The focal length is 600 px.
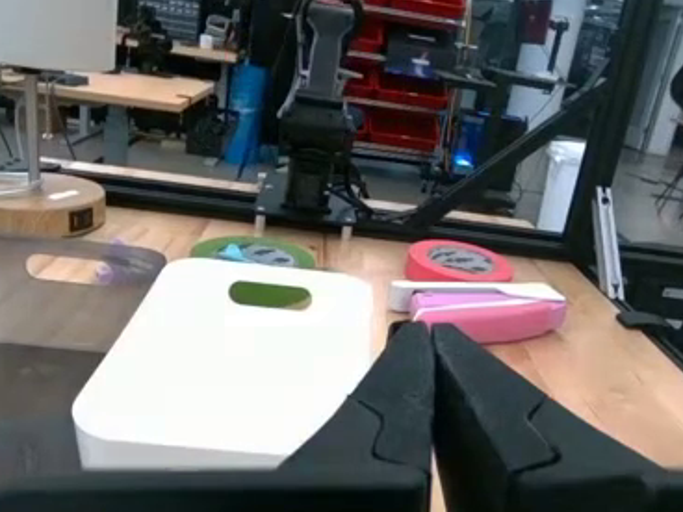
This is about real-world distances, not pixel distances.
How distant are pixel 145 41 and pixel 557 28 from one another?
2892 mm

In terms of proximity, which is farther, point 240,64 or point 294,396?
point 240,64

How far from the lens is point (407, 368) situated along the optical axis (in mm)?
84

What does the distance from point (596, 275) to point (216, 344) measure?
594mm

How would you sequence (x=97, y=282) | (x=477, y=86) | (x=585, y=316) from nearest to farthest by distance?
(x=97, y=282)
(x=585, y=316)
(x=477, y=86)

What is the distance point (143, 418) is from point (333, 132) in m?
0.503

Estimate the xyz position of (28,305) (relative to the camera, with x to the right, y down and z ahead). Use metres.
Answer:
(-0.217, 0.034, 0.430)

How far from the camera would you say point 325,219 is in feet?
2.496

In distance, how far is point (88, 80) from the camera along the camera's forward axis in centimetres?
224.7

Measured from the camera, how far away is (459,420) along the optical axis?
0.079 meters

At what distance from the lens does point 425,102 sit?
4.709 m

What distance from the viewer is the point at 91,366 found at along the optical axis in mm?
427

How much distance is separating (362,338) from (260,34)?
4.841 meters

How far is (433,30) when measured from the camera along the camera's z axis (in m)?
4.533

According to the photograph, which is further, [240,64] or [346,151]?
[240,64]

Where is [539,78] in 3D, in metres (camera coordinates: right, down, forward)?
(1.400, -1.254, 4.153)

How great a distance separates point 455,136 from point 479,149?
23.6 cm

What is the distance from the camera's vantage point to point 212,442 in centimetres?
25.1

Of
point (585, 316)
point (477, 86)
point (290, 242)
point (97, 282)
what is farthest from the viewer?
point (477, 86)

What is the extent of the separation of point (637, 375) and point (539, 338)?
0.092 meters

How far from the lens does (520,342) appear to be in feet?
1.814

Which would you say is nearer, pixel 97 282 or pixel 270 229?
pixel 97 282

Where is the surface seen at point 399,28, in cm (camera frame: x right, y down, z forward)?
(45.4, -175.1, 458.7)
